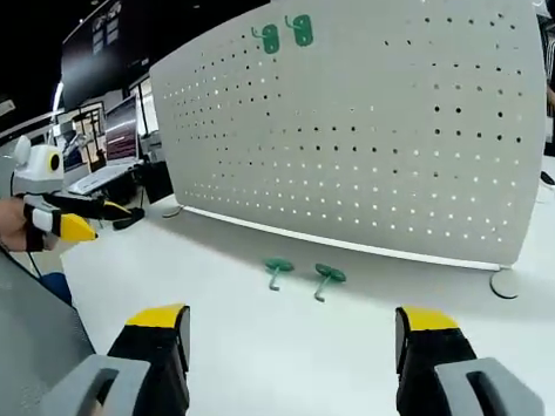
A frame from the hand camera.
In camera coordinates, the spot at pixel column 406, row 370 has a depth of 6.4 cm.
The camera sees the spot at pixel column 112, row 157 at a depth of 87.1 cm.
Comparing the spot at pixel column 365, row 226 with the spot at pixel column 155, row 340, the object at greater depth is the spot at pixel column 365, row 226.
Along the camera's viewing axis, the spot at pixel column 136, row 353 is 6.0 cm out.
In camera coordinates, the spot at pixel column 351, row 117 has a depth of 27.9 cm.
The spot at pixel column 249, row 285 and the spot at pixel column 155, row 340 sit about 26.3 cm from each other.
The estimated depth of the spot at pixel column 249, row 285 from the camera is 32.6 cm.
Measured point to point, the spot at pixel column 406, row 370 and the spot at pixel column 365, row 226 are 28.3 cm apart.
